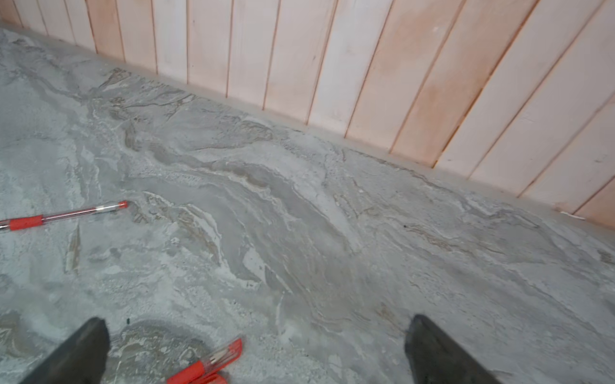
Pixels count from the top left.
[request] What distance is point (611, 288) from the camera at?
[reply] 430 millimetres
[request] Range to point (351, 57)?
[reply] 442 millimetres
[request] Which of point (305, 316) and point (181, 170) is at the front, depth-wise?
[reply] point (305, 316)
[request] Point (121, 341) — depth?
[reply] 268 millimetres
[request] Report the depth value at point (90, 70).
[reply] 470 millimetres
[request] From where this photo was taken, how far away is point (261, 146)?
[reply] 445 millimetres
